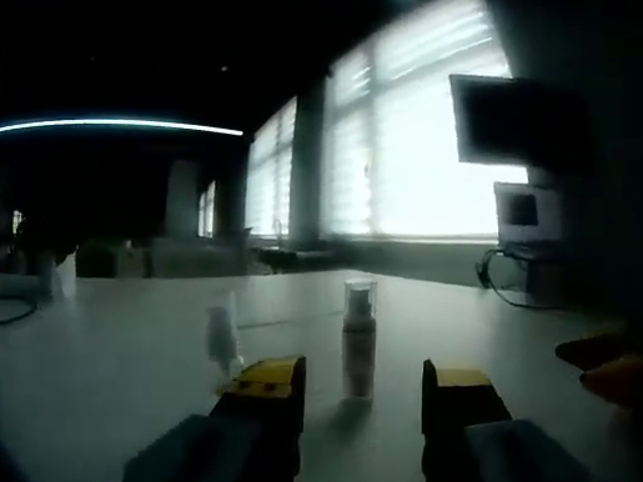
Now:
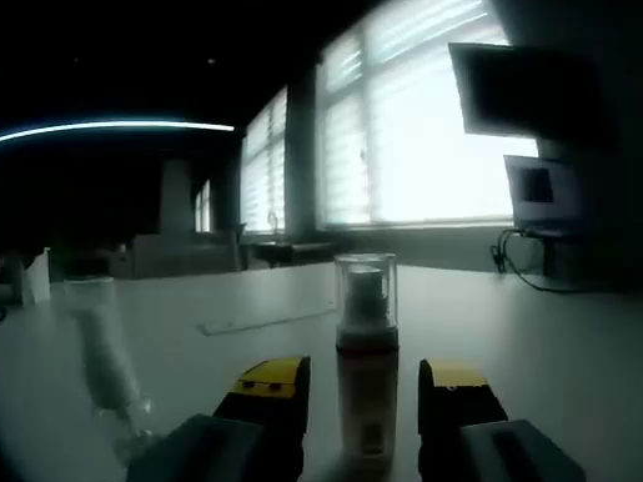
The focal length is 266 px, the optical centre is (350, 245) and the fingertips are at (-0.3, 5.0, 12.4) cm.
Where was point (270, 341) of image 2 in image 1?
[271, 341]
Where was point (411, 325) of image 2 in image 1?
[400, 329]
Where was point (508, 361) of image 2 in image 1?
[488, 368]
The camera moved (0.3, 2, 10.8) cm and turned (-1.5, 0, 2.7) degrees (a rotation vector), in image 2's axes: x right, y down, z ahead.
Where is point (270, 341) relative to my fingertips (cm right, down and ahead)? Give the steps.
In image 1: (271, 341)
Lens distortion: small
Corrected for the turn = (271, 341) rotated by (1.5, 0, -2.7) degrees = (276, 337)
Disparity in x = 276 − 270 = 6 px, too small to triangulate
Depth ≈ 31.3 cm
Right of the camera ≈ -10.3 cm
Down from the camera ≈ 12.3 cm
Offset = (right, down, depth) − fingertips = (-10.3, 12.3, 31.3) − (-0.3, 5.0, 12.4) = (-10.0, 7.3, 18.9) cm
Between the fingers? no
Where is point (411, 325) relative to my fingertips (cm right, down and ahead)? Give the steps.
In image 1: (400, 329)
Lens distortion: small
Corrected for the turn = (400, 329) rotated by (1.5, 0, -2.7) degrees = (403, 319)
Disparity in x = 403 − 411 = -8 px, too small to triangulate
Depth ≈ 36.1 cm
Right of the camera ≈ 8.7 cm
Down from the camera ≈ 11.5 cm
Offset = (right, down, depth) − fingertips = (8.7, 11.5, 36.1) − (-0.3, 5.0, 12.4) = (9.0, 6.5, 23.7) cm
Between the fingers? no
